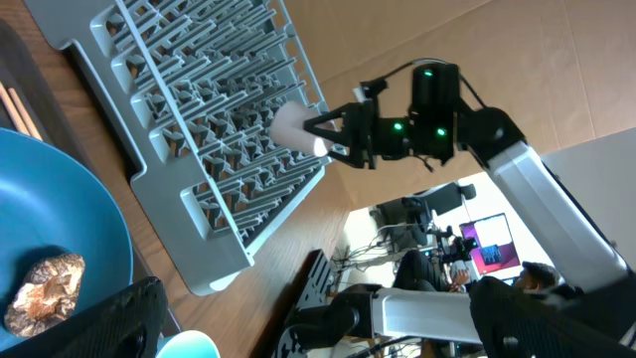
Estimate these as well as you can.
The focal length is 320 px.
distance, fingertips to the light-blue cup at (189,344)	257 millimetres
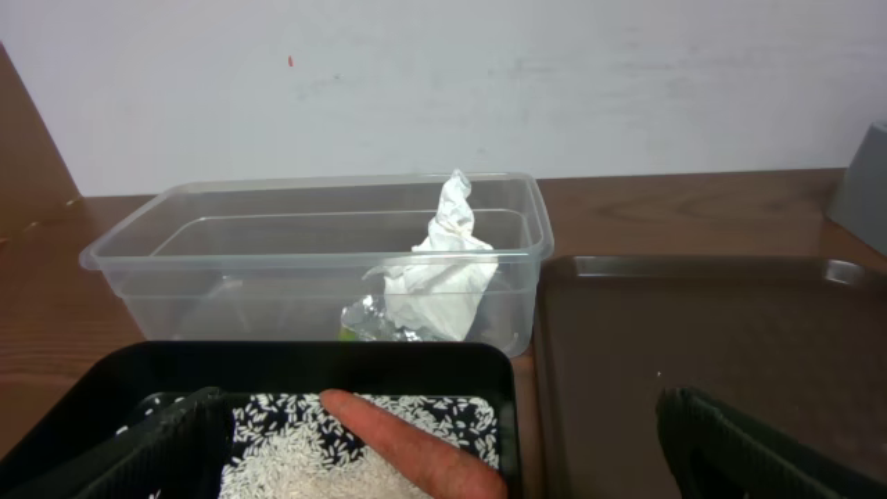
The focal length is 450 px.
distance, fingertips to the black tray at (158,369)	298 millimetres
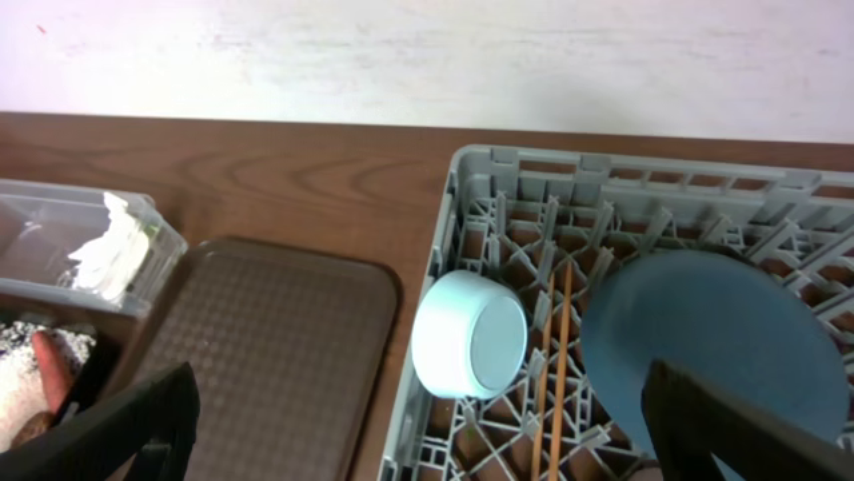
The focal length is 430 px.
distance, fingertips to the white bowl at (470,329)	263 millimetres
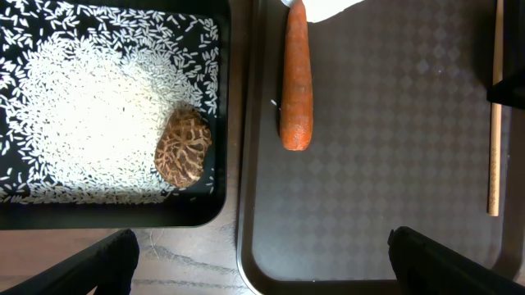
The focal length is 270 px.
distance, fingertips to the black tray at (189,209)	155 millimetres
